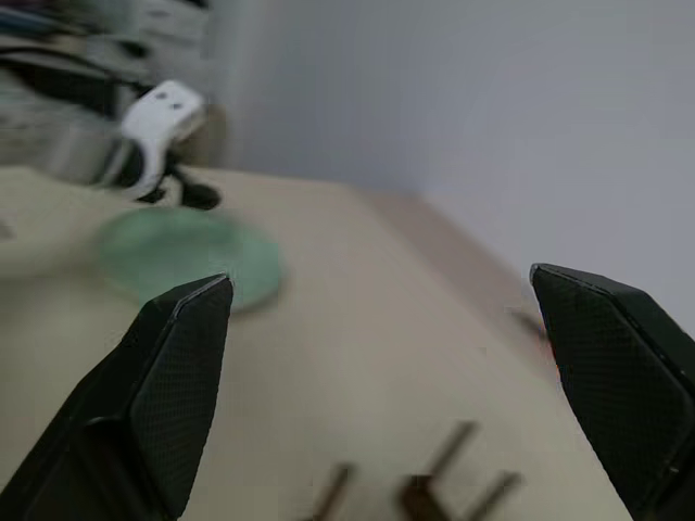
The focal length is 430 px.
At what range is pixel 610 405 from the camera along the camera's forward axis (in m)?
0.073

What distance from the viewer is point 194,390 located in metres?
0.076

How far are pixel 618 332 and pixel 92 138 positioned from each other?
36.1 centimetres

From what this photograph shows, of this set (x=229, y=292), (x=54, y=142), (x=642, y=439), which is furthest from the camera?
(x=54, y=142)

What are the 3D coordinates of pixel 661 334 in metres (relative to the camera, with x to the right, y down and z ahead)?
(0.050, 0.012, 0.066)

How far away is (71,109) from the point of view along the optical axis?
324 millimetres

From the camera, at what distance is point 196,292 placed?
81mm

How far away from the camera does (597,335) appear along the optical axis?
0.251 feet

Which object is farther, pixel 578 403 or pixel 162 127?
pixel 162 127

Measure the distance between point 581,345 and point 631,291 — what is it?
1.4cm

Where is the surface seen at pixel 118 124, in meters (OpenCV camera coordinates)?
(-0.189, -0.116, 0.360)

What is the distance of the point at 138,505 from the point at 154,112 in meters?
0.388

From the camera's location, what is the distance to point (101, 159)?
0.333 m

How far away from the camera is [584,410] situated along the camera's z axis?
8.0 centimetres

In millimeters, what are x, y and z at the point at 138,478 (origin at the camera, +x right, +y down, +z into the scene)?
(-29, 31, 60)

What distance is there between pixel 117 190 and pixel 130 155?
0.113 feet

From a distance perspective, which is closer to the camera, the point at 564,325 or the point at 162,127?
the point at 564,325

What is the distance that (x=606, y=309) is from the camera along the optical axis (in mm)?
74

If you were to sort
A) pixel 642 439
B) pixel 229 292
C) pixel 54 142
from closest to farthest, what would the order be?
pixel 642 439 → pixel 229 292 → pixel 54 142

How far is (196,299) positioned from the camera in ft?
0.260

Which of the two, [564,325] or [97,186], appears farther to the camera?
[97,186]

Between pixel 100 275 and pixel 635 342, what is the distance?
442 millimetres
